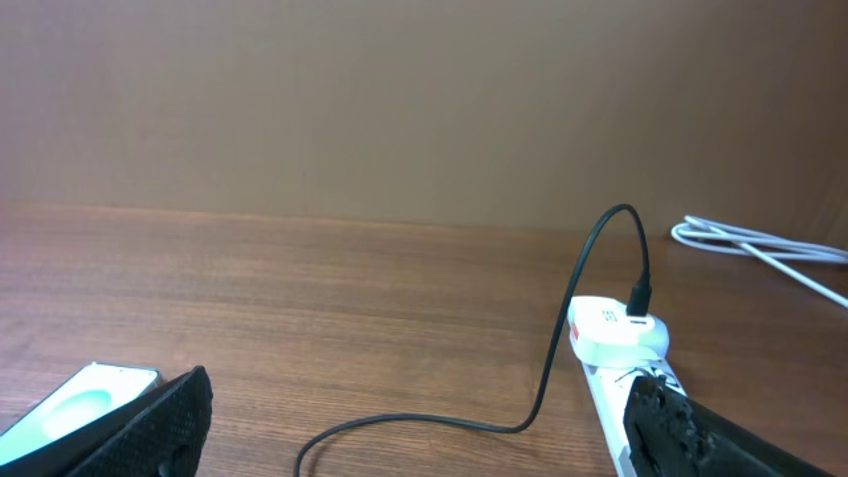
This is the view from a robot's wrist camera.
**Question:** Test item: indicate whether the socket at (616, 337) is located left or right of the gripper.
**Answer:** right

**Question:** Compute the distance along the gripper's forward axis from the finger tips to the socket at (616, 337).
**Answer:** about 197 mm

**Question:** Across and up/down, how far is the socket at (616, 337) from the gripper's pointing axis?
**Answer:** right by 150 mm; down by 135 mm

